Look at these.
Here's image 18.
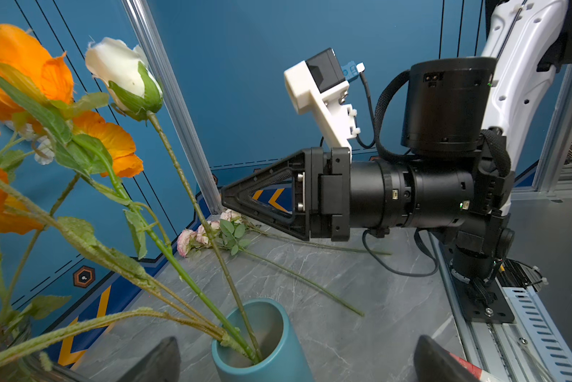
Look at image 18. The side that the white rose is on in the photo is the left.
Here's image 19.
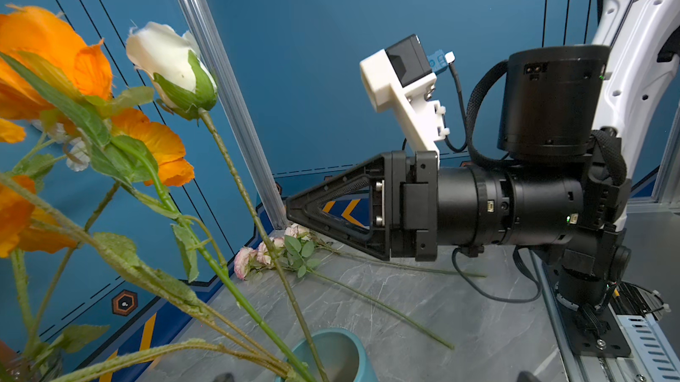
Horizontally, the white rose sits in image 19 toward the left.
